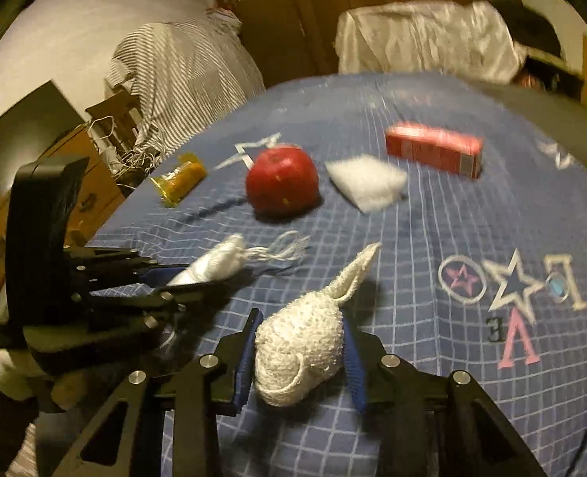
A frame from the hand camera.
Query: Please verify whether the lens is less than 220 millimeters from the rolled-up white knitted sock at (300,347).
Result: Yes
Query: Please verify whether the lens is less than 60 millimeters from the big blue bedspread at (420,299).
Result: No
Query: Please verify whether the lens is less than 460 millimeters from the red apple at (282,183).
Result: Yes
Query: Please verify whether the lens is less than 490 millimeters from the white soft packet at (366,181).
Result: Yes
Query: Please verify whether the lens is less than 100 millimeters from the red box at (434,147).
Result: No
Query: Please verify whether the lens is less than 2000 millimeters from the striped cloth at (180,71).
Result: Yes
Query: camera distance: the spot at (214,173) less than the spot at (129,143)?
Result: Yes
